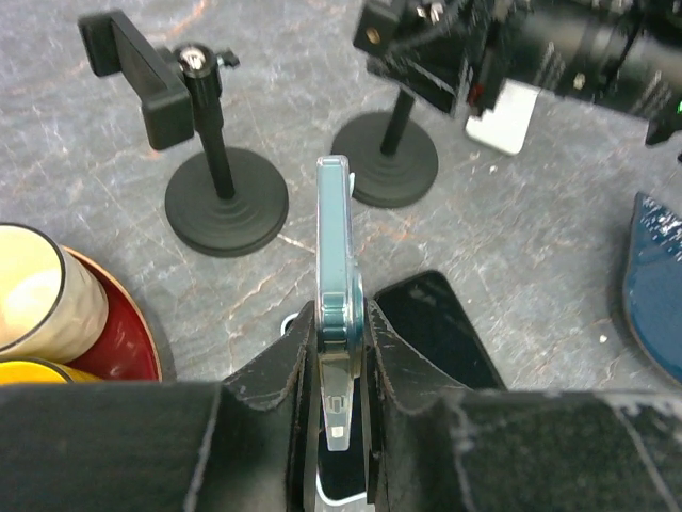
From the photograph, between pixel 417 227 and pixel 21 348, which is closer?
pixel 21 348

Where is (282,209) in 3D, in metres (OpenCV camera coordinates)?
(-0.060, -0.045, 0.389)

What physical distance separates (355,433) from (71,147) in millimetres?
371

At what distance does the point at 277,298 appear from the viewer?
371 mm

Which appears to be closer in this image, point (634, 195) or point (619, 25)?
point (619, 25)

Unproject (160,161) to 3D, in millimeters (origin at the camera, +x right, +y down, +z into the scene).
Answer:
(-181, -93, 404)

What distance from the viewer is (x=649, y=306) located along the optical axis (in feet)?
1.289

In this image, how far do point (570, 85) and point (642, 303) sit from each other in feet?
0.832

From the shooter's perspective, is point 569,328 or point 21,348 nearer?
point 21,348

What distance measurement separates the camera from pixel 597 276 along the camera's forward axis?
1.388ft

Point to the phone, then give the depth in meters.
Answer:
(336, 251), 0.122 meters

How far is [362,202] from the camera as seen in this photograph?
41.4 centimetres

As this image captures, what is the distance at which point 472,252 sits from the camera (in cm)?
41.4

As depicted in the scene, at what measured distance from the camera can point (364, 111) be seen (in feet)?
1.501

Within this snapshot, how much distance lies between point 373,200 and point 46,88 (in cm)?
34.8

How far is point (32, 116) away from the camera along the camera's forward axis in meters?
0.403

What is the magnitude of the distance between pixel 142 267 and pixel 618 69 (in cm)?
37.4

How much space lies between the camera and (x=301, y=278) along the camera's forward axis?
38.1cm
